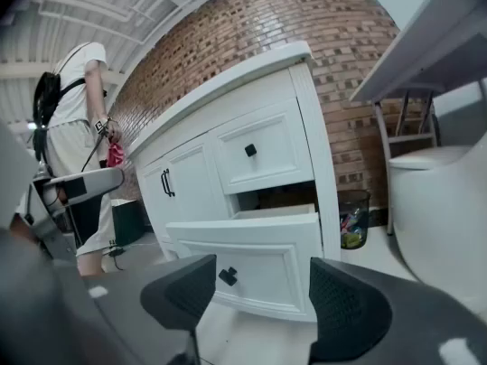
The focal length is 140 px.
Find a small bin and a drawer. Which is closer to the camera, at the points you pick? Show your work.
Small bin: pixel (351, 236), depth ≈ 55.3 cm
Drawer: pixel (261, 149), depth ≈ 36.7 cm
Depths: 36.7 < 55.3
Closer to the camera: drawer
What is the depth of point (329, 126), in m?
0.660
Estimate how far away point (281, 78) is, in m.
0.298
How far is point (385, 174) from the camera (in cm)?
59.3
